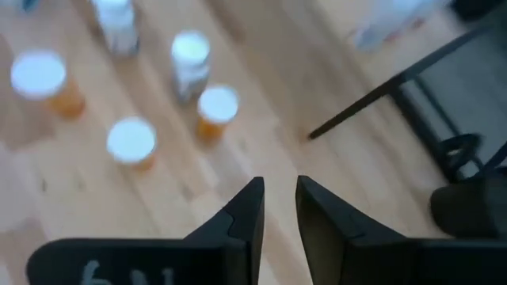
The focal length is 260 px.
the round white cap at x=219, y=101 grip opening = 0.047 m
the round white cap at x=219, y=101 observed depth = 0.307 m
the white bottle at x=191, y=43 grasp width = 0.043 m
